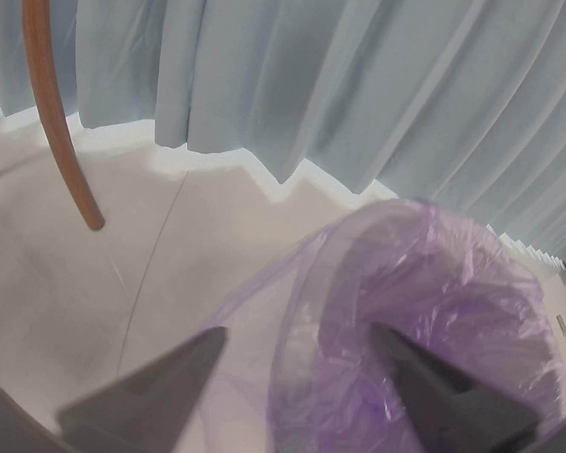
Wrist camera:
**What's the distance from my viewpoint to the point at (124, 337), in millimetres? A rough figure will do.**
215 mm

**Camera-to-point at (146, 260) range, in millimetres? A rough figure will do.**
285 mm

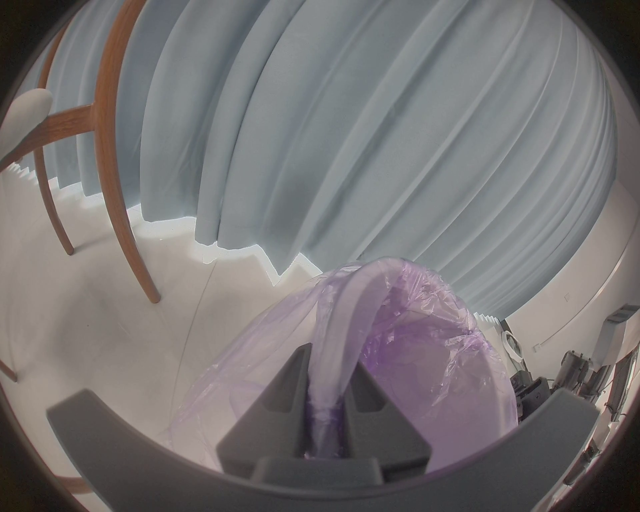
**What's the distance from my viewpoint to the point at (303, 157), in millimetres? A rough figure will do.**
364 mm

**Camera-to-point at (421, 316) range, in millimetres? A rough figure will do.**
157 mm

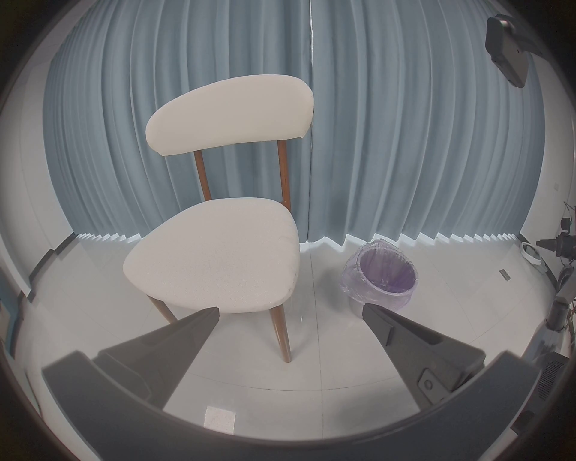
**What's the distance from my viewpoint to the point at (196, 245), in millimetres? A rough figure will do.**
295 mm

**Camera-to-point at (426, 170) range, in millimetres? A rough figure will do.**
667 mm

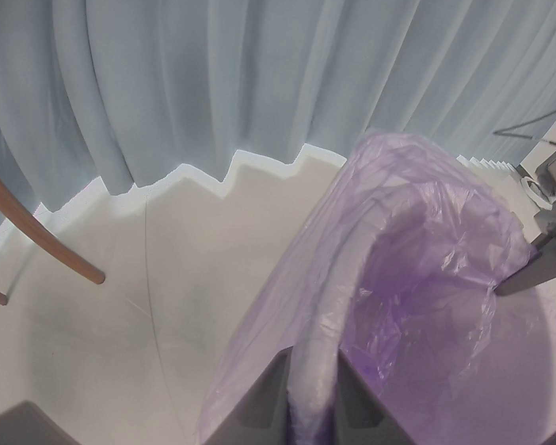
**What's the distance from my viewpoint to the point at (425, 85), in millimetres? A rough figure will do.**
440 mm

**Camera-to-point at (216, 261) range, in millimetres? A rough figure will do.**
389 mm

